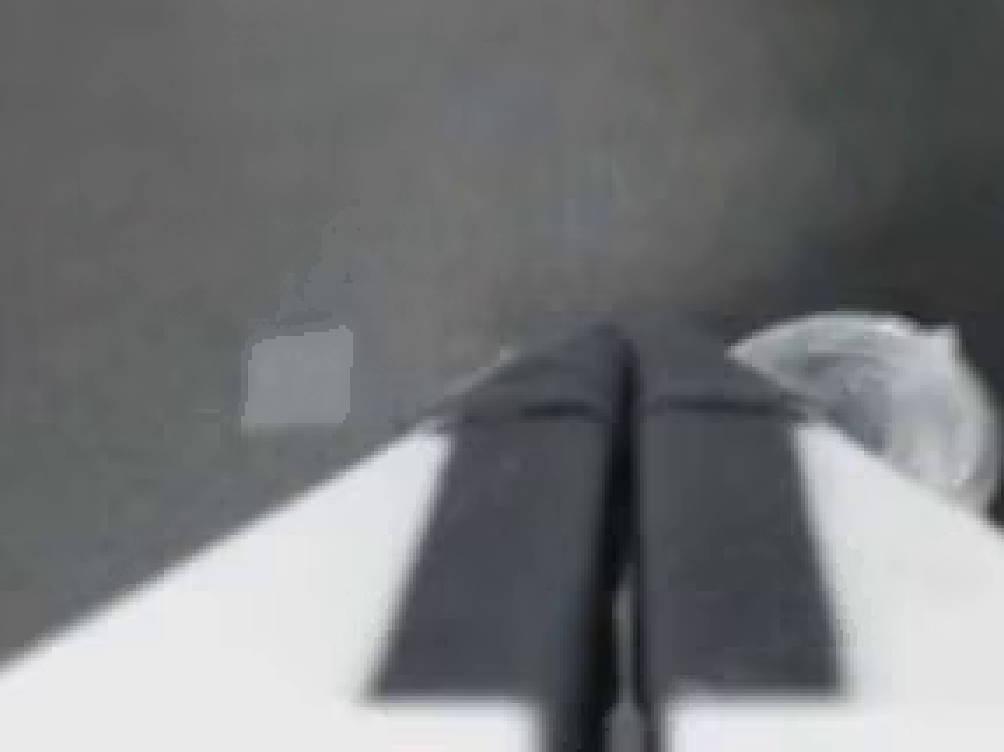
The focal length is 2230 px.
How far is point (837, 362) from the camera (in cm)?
34.5
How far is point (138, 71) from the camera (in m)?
0.45
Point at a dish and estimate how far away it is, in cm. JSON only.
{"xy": [890, 386], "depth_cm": 34.8}
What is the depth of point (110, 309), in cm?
40.8
